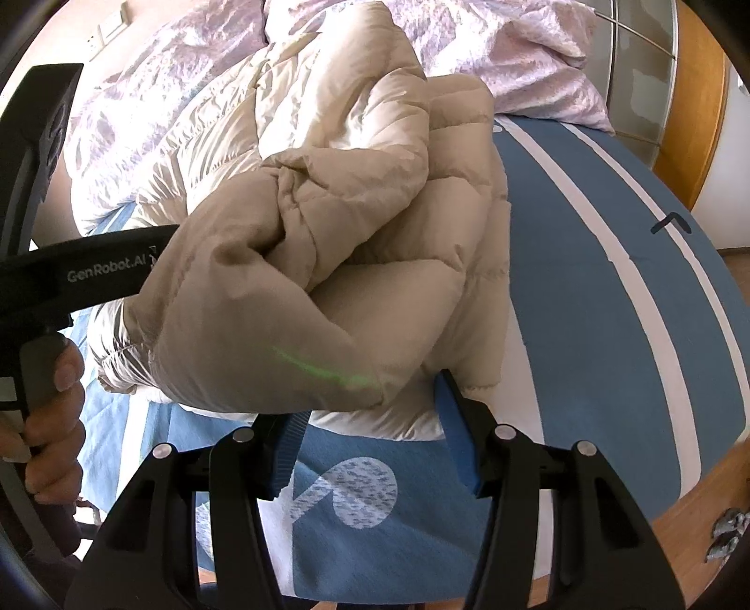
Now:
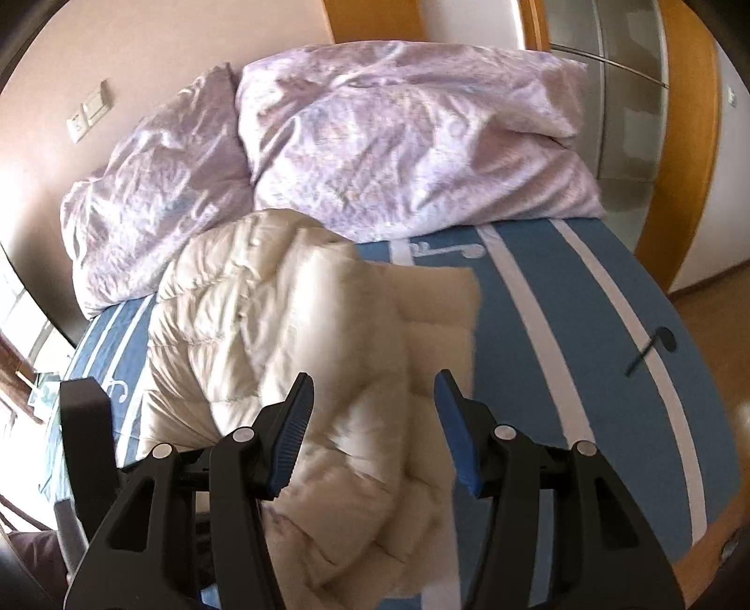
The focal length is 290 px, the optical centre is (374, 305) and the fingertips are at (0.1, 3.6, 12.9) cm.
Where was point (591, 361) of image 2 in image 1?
[617, 214]
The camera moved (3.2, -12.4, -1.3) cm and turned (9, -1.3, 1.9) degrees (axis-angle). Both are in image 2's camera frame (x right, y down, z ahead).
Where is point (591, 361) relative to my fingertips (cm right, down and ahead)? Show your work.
In image 1: (617, 214)
Lens distortion: too large to triangulate
Depth ≈ 22.8 cm
Right of the camera ≈ 21.8 cm
Down from the camera ≈ 5.7 cm
Offset = (right, down, depth) − fingertips = (21.8, 5.7, 22.8) − (0.1, 3.6, 12.9) = (21.7, 2.1, 9.9) cm
Is that point where the fingertips would close? no
